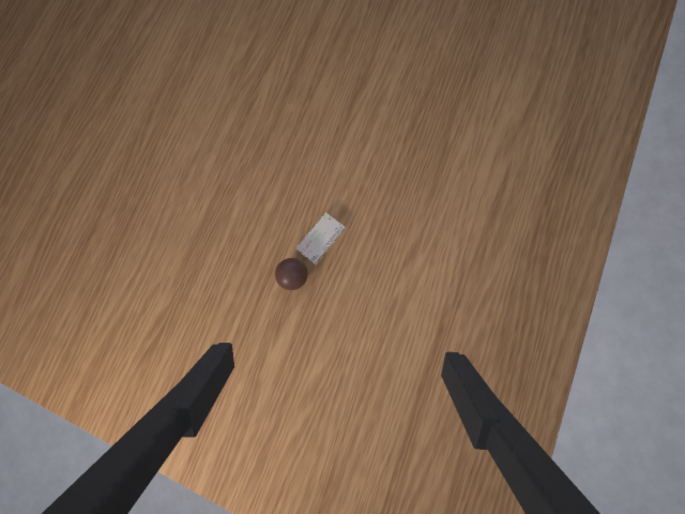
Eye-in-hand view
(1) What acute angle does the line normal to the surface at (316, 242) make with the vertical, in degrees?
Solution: 0°
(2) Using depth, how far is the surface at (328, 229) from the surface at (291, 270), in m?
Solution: 0.07 m
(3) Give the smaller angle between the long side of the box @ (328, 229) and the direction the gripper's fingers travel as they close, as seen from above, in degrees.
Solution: 53°
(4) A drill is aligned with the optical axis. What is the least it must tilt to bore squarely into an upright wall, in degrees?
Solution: 80°
